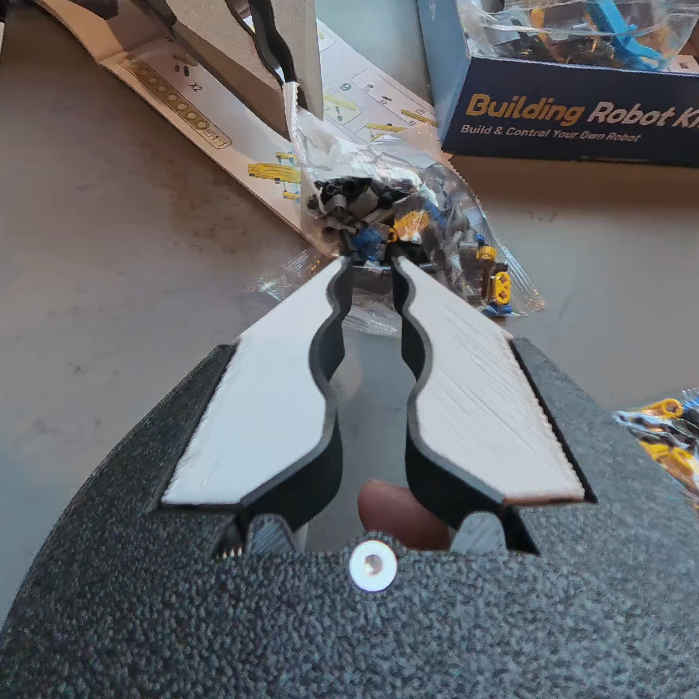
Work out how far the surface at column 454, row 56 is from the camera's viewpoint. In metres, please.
approximately 0.194 m
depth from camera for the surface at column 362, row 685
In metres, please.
approximately 0.047 m
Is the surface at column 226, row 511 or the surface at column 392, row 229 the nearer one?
the surface at column 226, row 511
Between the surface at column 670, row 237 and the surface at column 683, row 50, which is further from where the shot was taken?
the surface at column 683, row 50
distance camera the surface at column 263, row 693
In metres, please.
approximately 0.047 m
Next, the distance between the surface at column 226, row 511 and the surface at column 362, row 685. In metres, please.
approximately 0.031 m
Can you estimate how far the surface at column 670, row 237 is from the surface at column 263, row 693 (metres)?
approximately 0.278 m
